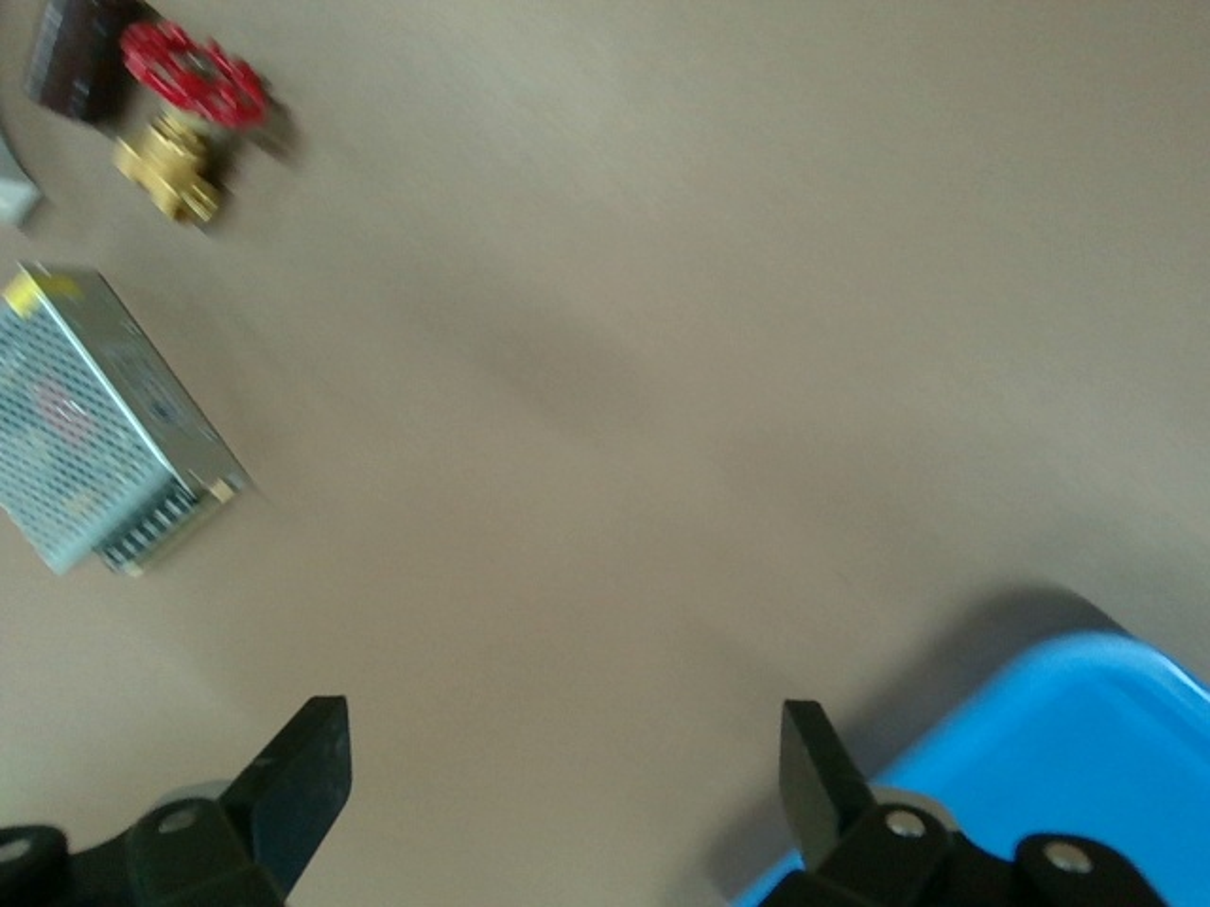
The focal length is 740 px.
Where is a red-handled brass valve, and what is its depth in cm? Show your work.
Position in the image: (212, 93)
Opposite edges: (138, 183), (211, 42)
Span in pixels = sqrt((211 - 138)^2 + (183 - 42)^2) = 159 px
Real span: about 7.0 cm
Distance = focal length * real span / span in pixels = 740 * 7.0 / 159 = 32.6 cm
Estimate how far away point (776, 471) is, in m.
0.313
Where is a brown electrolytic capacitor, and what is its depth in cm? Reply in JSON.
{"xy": [78, 76], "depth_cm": 32.5}
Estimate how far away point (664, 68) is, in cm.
29.0
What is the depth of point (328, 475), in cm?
36.1
